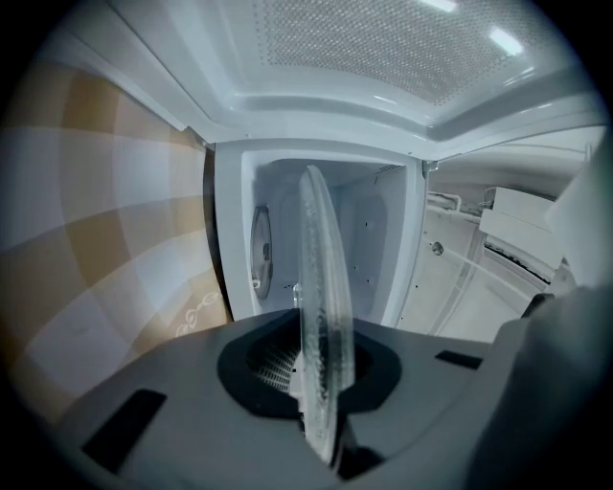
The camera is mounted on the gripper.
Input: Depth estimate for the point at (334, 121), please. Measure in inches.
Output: about 3.4 inches
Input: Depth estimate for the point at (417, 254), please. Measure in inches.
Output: about 6.3 inches
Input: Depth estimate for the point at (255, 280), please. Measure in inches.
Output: about 6.8 inches
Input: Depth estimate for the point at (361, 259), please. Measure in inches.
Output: about 11.7 inches
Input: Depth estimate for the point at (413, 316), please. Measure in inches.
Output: about 108.5 inches
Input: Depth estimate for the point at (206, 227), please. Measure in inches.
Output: about 5.0 inches
